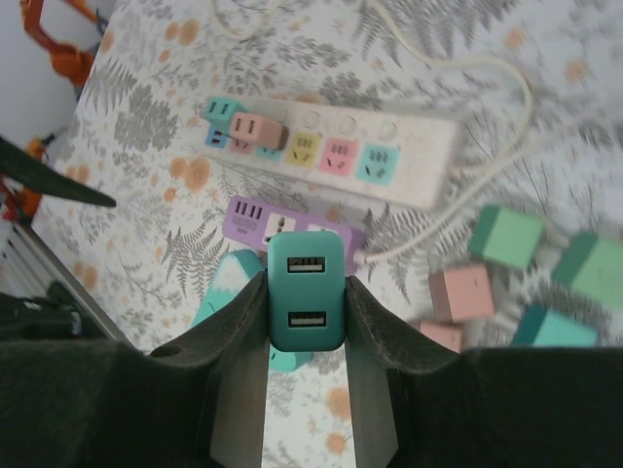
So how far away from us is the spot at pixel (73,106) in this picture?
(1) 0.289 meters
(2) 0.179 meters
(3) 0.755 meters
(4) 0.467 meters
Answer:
3
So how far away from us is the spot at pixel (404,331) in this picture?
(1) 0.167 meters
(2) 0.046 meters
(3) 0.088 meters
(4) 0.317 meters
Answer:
3
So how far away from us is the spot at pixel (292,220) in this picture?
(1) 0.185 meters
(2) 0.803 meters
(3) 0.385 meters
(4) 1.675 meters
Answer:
3
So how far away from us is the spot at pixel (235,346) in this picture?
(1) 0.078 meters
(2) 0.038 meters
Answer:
1
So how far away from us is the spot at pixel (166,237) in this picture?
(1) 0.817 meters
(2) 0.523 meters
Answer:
2
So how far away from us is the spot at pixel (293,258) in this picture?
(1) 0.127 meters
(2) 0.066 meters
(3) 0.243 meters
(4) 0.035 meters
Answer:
1
